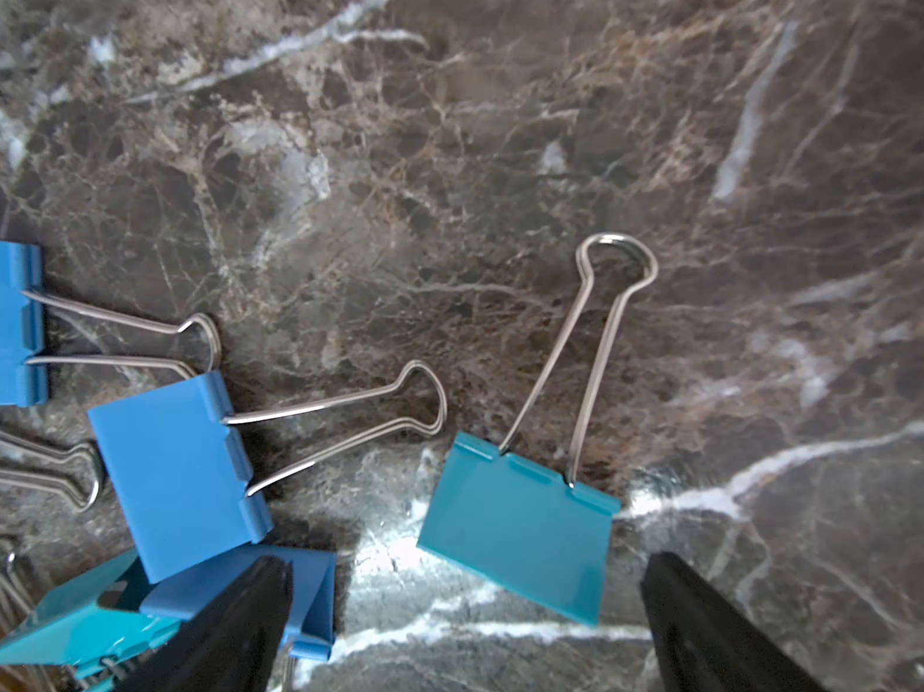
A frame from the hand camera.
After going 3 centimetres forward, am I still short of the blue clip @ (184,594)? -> no
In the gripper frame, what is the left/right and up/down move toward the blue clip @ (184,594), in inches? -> The in-plane displacement from the gripper axis to the blue clip @ (184,594) amounts to 3.3 inches to the left and 0.9 inches down.
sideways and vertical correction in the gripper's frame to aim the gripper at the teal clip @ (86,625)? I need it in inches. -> To center the teal clip @ (86,625) on the tool axis, the gripper moves 4.7 inches to the left and 1.6 inches down.
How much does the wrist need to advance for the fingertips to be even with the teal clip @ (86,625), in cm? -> It's 1.3 centimetres.
